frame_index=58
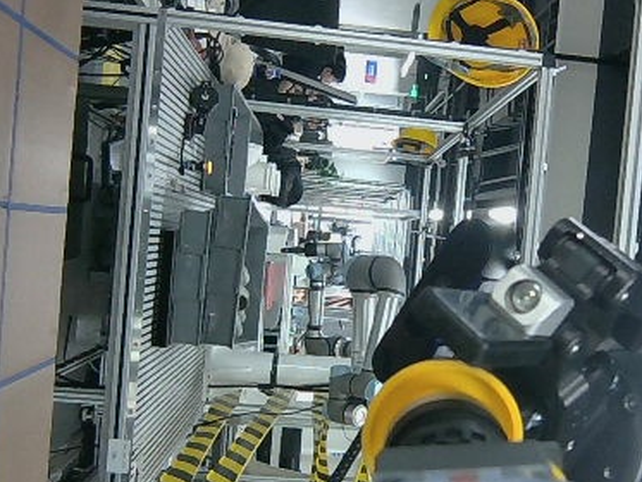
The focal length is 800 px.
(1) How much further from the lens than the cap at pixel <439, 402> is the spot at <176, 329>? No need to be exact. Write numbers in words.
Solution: One hundred ninety-four centimetres
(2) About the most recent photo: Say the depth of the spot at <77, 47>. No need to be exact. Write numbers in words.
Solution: One hundred thirty centimetres
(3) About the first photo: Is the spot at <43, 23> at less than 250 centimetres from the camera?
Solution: Yep
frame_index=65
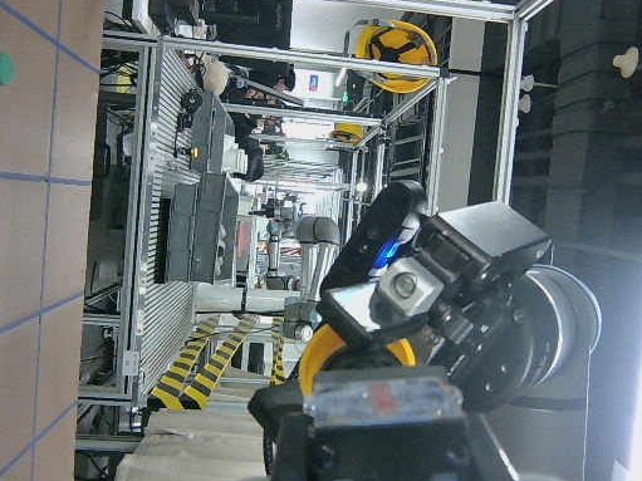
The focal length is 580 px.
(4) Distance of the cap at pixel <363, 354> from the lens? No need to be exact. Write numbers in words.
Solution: Eighteen centimetres
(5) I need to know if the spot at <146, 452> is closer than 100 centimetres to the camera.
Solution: Nope
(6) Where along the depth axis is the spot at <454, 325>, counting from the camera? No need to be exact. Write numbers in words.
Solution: Twenty centimetres
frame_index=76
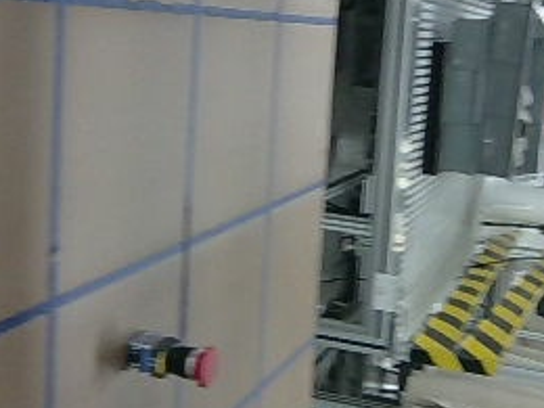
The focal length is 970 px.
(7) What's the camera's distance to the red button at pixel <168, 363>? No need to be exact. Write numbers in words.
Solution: Ninety-one centimetres
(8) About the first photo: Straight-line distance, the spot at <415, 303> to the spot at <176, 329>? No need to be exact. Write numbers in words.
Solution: One hundred ninety-one centimetres
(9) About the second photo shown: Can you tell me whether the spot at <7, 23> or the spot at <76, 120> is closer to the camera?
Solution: The spot at <7, 23>
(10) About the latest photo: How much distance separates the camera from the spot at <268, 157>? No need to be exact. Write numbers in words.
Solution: One hundred twenty-two centimetres
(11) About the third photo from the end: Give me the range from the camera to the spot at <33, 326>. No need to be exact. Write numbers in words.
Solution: One hundred twenty-two centimetres
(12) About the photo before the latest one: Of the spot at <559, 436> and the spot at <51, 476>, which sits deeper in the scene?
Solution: The spot at <51, 476>
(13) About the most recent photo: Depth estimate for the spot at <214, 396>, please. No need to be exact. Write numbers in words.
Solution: One hundred sixteen centimetres
